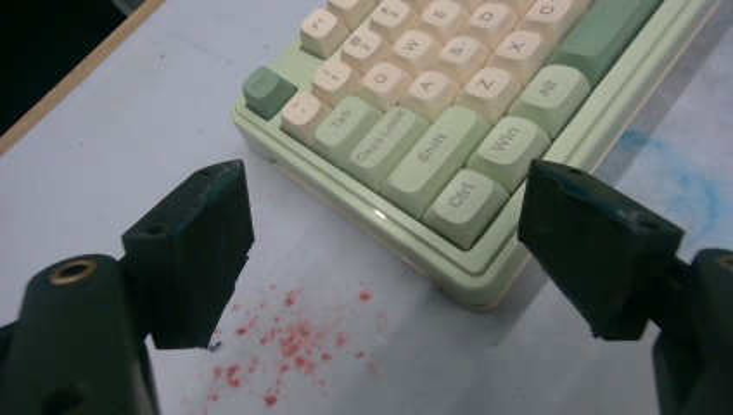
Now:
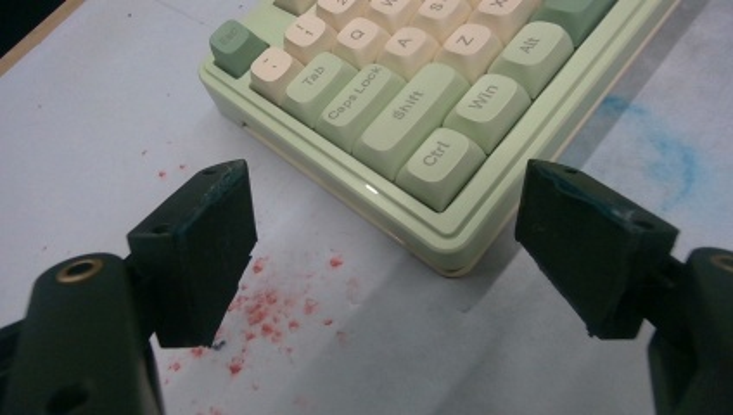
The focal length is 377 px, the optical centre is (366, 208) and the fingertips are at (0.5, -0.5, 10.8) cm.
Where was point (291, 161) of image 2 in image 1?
[319, 197]
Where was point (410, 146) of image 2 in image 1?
[435, 187]
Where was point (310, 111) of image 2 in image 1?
[338, 153]
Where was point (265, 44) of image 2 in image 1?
[294, 88]
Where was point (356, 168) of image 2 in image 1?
[383, 206]
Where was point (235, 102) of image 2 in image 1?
[266, 142]
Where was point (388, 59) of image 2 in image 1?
[411, 102]
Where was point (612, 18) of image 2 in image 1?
[629, 57]
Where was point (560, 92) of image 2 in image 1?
[581, 130]
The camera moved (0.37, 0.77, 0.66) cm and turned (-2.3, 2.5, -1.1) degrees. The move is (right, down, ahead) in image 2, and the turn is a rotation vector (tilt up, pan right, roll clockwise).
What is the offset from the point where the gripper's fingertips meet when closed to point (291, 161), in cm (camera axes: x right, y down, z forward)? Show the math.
Same point in image 1: (319, 197)
Lens distortion: small
Corrected for the turn = (319, 197) rotated by (2.3, -2.5, 1.1) degrees = (302, 181)
Shift in y = 181 − 161 = 20 px
Pixels from centre = 181 − 208 = -27 px
Depth = (focal length × move down − pixels from centre × move ahead) / shift = (377 × 0.77 − (-27) × 0.66) / 20 = (290.29 − (-17.82)) / 20 = 308.11 / 20 = 15.4 cm
Right of the camera = (x − centre x) × depth / focal length = (291 − 366) × 15.4 / 377 = -3.1 cm
Down from the camera = (y − centre y) × depth / focal length = (161 − 208) × 15.4 / 377 = -1.9 cm
Offset = (right, down, depth) − fingertips = (-3.1, -1.9, 15.4) − (0.5, -0.5, 10.8) = (-3.6, -1.4, 4.6) cm
Between the fingers? no
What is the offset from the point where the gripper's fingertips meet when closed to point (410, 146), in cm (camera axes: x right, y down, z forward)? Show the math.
Same point in image 1: (435, 187)
Lens distortion: small
Corrected for the turn = (435, 187) rotated by (2.3, -2.5, 1.1) degrees = (419, 173)
Shift in y = 173 − 146 = 27 px
Pixels from centre = 173 − 208 = -35 px
Depth = (focal length × move down − pixels from centre × move ahead) / shift = (377 × 0.77 − (-35) × 0.66) / 27 = (290.29 − (-23.1)) / 27 = 313.39 / 27 = 11.6 cm
Right of the camera = (x − centre x) × depth / focal length = (410 − 366) × 11.6 / 377 = 1.4 cm
Down from the camera = (y − centre y) × depth / focal length = (146 − 208) × 11.6 / 377 = -1.9 cm
Offset = (right, down, depth) − fingertips = (1.4, -1.9, 11.6) − (0.5, -0.5, 10.8) = (0.9, -1.4, 0.8) cm
Between the fingers? maybe
